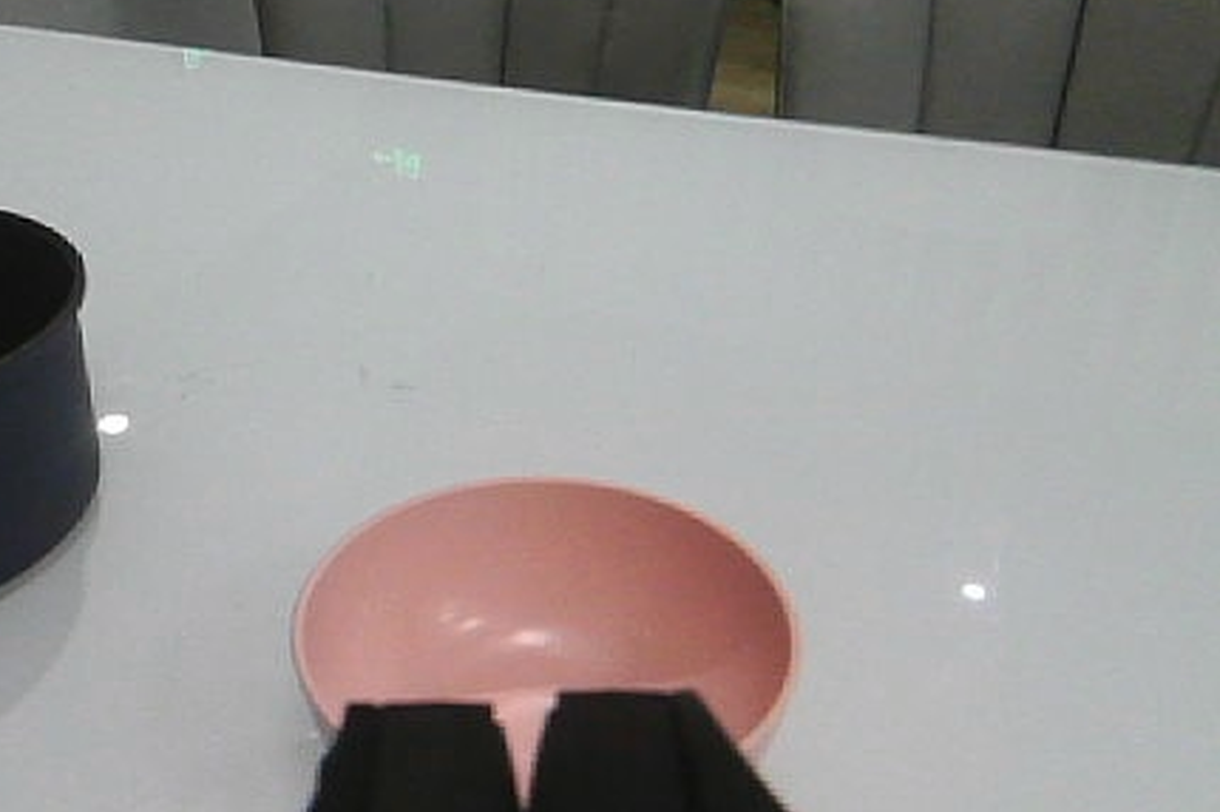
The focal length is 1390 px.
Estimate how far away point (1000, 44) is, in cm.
121.2
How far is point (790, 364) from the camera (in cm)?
60.9
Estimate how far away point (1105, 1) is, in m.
1.183
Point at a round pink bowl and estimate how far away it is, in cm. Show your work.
Position in the image: (509, 594)
Opposite edges: (300, 665), (785, 593)
Apparent size = sqrt((785 - 300)^2 + (665 - 593)^2) = 490 px
Actual size ≈ 13.5 cm
Distance = focal length * actual size / apparent size = 1390 * 13.5 / 490 = 38.3 cm
